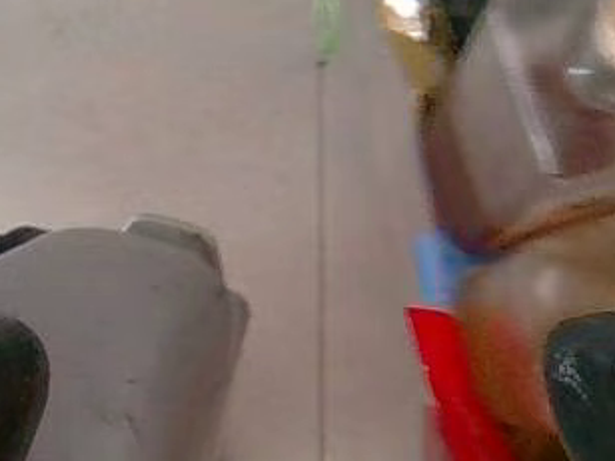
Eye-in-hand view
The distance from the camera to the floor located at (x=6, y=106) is 55.4cm.
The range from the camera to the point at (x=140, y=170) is 54.7cm.
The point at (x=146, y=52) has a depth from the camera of 55.9cm.
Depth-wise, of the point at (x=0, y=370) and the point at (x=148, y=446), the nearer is the point at (x=0, y=370).
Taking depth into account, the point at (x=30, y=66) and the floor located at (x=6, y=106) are 3.3cm apart.
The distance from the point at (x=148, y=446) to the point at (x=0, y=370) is 4.5cm.
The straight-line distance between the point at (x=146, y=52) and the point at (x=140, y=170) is 8.3cm.
